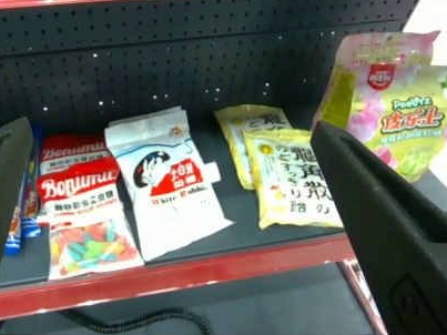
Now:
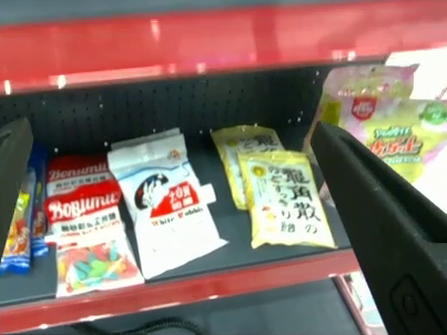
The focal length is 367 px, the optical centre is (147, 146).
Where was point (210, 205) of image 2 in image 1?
[214, 184]
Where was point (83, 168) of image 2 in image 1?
[79, 147]
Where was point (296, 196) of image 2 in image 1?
[306, 175]
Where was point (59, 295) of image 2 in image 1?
[52, 278]
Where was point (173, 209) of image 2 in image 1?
[175, 187]
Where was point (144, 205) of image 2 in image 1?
[144, 183]
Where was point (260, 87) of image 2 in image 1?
[266, 61]
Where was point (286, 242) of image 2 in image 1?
[297, 222]
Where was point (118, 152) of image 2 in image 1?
[115, 129]
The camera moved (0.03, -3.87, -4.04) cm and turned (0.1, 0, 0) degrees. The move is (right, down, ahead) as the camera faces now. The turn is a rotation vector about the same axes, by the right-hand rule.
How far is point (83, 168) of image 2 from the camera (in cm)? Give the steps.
In image 1: (79, 147)
Lens distortion: small
With the camera's turn undone = (79, 147) rotated by (-0.1, 0, 0) degrees = (79, 148)
Disparity in y = 148 - 168 = -20 px
Pixels from centre = 148 - 146 = 2 px
Depth = (focal length * move down - pixels from centre * move ahead) / disparity = (367 * (-3.87) - 2 * (-4.04)) / (-20) = (-1420.29 - (-8.08)) / (-20) = -1412.21 / (-20) = 70.6 cm
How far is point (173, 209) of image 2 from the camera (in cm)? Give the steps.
In image 1: (175, 187)
Lens distortion: small
With the camera's turn undone = (175, 187) rotated by (-0.1, 0, 0) degrees = (175, 188)
Disparity in y = 188 - 209 = -21 px
Pixels from centre = 188 - 146 = 42 px
Depth = (focal length * move down - pixels from centre * move ahead) / disparity = (367 * (-3.87) - 42 * (-4.04)) / (-21) = (-1420.29 - (-169.68)) / (-21) = -1250.61 / (-21) = 59.6 cm
